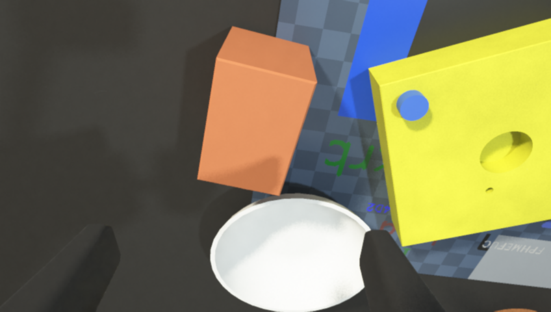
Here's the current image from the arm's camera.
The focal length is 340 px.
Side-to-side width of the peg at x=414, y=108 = 1.5 cm
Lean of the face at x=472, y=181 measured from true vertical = 90°
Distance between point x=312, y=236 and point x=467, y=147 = 12.9 cm
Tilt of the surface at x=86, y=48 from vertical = 90°
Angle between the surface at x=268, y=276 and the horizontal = 44°
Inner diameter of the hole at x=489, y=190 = 0.5 cm
